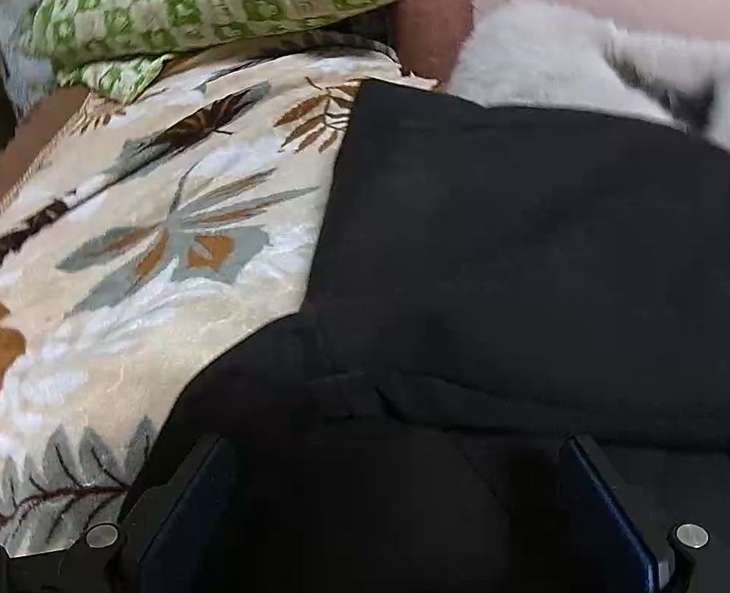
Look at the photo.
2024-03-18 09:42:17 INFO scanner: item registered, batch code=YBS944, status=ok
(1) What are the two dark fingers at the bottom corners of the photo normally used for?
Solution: Gripping and picking up objects
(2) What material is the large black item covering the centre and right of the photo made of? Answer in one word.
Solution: Fabric
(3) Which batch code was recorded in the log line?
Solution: YBS944
(4) What distance is the leaf-patterned blanket seen at (101, 264) from the camera at?
Solution: 0.262 meters
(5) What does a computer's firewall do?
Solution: It monitors network traffic and blocks connections that its rules do not allow.
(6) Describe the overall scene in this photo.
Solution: A large piece of black fabric, possibly a garment, is spread over a cream cloth printed with leaves and flowers in grey, brown and orange. A green and white patterned cloth item lies at the top left, and something white and fluffy is at the top right. Two dark gripper fingers reach in from the bottom corners.
